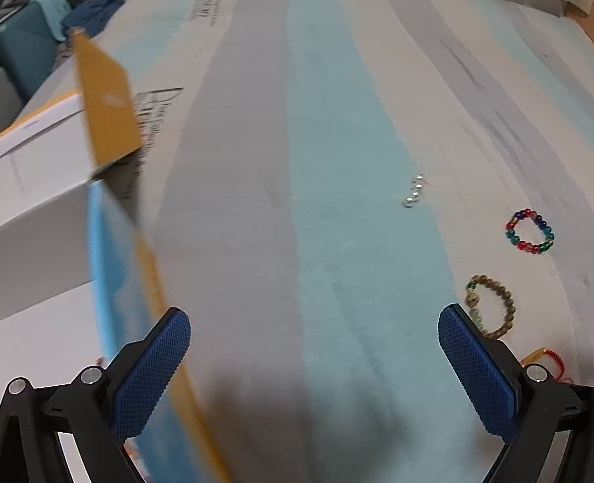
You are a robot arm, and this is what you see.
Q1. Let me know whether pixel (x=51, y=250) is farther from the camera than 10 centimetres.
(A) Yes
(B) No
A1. (A) Yes

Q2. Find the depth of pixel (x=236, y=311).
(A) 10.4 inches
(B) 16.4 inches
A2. (A) 10.4 inches

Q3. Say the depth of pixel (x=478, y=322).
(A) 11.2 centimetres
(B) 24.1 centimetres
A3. (B) 24.1 centimetres

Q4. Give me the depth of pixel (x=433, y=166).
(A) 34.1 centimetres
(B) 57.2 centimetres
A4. (A) 34.1 centimetres

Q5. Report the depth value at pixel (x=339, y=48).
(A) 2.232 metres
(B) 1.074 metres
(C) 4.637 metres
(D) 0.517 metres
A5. (D) 0.517 metres

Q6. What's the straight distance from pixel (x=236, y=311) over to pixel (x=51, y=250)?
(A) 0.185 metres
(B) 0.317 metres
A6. (A) 0.185 metres

